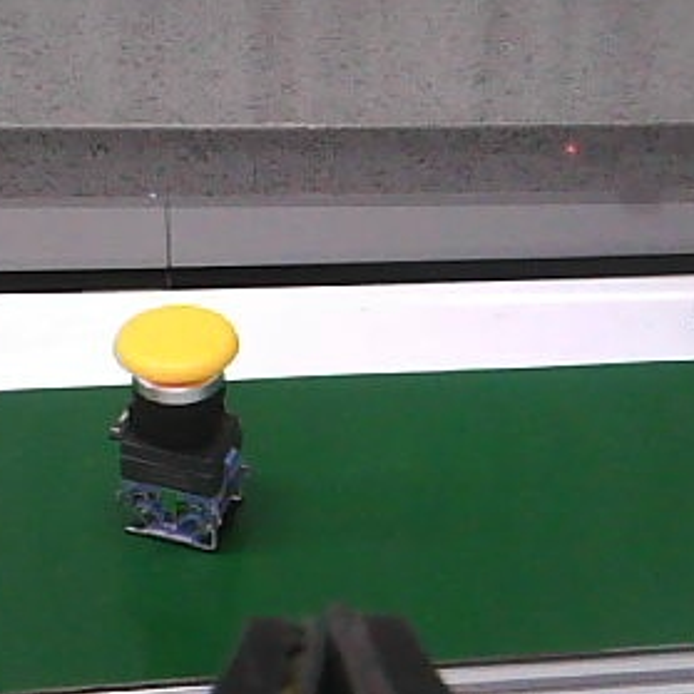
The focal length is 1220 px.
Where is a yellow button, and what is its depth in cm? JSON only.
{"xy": [167, 347], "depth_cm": 36.8}
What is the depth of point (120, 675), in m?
0.360
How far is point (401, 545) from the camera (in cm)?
40.9
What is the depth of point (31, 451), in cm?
43.8
